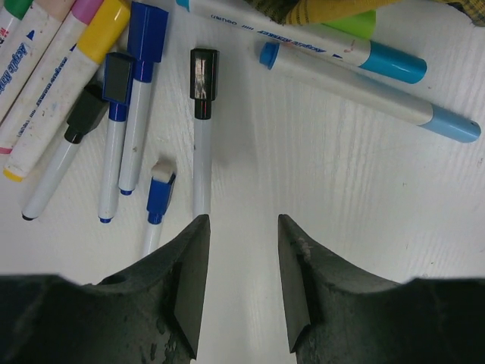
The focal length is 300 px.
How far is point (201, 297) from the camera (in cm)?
12.3
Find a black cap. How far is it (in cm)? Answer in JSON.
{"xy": [204, 60], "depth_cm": 13.8}
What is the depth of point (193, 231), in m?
0.115
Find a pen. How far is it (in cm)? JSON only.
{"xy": [118, 64], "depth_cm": 14.0}
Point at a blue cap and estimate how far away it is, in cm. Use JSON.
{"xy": [386, 61], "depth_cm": 13.8}
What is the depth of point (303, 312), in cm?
8.0
